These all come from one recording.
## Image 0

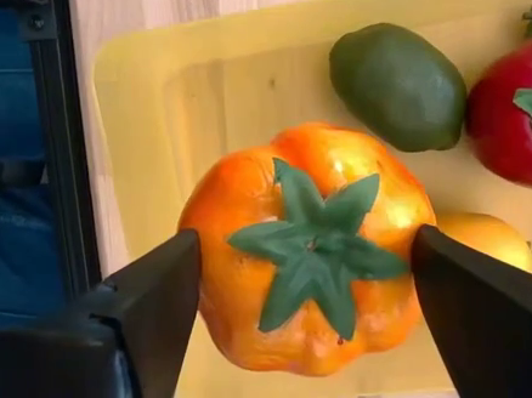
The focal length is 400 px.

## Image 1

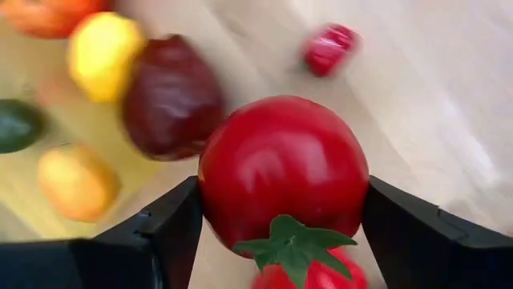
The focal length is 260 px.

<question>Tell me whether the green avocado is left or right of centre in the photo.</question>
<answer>Left.</answer>
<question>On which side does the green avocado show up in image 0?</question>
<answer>Right.</answer>
